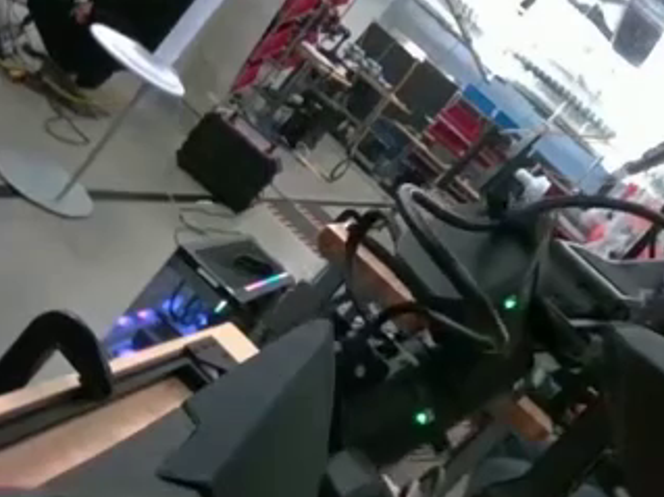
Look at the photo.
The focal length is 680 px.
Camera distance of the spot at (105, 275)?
around 251.3 cm
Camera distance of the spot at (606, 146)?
around 465.0 cm
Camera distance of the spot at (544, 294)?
around 37.9 cm
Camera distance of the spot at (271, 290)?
around 201.8 cm
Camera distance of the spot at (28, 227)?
around 244.5 cm
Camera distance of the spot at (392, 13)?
around 498.6 cm
